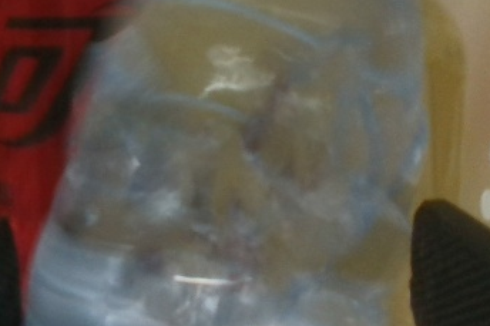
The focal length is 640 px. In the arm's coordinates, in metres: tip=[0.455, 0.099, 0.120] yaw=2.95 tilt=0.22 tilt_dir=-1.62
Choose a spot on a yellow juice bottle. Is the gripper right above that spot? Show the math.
Yellow juice bottle: pixel (439, 94)
Where the gripper would land: (221, 199)
Error right in the image ≈ 0.067 m
Error up in the image ≈ 0.016 m
Image right, in the arm's axes = (cos(yaw), sin(yaw)) = (cos(2.95), sin(2.95)) = (-0.982, 0.190)
Image up, in the arm's axes = (-sin(yaw), cos(yaw)) = (-0.190, -0.982)
Move = error right × image right + error up × image up = 0.067 × (-0.982, 0.190) + 0.016 × (-0.190, -0.982) = (-0.069, -0.003) m
New position = tip + move = (0.455, 0.099) + (-0.069, -0.003) = (0.386, 0.096) m
Length of the move = √((-0.069)² + (-0.003)²) = 0.069 m
Lined up (within 0.02 m)? 0.069 ≥ 0.02, so no
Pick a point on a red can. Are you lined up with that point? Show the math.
Red can: pixel (36, 64)
Where the gripper would land: (221, 199)
Error right in the image ≈ -0.044 m
Error up in the image ≈ 0.034 m
Image right, in the arm's axes = (cos(yaw), sin(yaw)) = (cos(2.95), sin(2.95)) = (-0.982, 0.190)
Image up, in the arm's axes = (-sin(yaw), cos(yaw)) = (-0.190, -0.982)
Move = error right × image right + error up × image up = -0.044 × (-0.982, 0.190) + 0.034 × (-0.190, -0.982) = (0.037, -0.042) m
New position = tip + move = (0.455, 0.099) + (0.037, -0.042) = (0.492, 0.057) m
Length of the move = √(0.037² + (-0.042)²) = 0.056 m
Lined up (within 0.02 m)? 0.056 ≥ 0.02, so no
